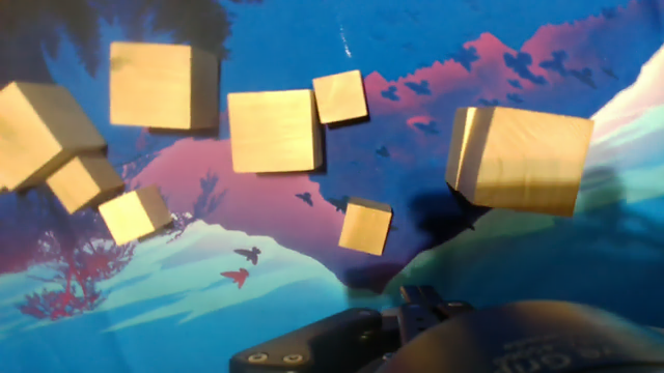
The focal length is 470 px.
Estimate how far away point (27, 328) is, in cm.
37.1
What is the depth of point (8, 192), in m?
0.35
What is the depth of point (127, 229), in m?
0.32
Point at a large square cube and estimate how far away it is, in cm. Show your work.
Location: (49, 131)
Edges: (9, 84), (57, 168)
Size in pixels = √((57 - 9)² + (168 - 84)²) = 97 px
True size ≈ 5.8 cm
Depth = focal length · true size / size in pixels = 470 · 5.8 / 97 = 28.1 cm
